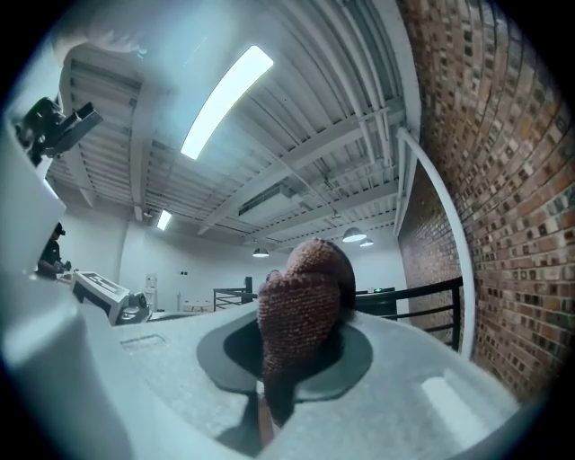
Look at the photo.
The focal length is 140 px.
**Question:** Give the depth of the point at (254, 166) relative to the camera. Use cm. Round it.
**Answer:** 212 centimeters

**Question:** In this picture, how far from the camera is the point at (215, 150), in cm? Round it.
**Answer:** 171 centimeters

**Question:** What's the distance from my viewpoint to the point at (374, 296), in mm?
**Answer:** 1096 millimeters

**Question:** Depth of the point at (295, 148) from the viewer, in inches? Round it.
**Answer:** 71 inches

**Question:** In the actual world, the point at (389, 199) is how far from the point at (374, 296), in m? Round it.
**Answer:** 3.29 meters

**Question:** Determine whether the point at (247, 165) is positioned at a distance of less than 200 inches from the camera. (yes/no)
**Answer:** yes

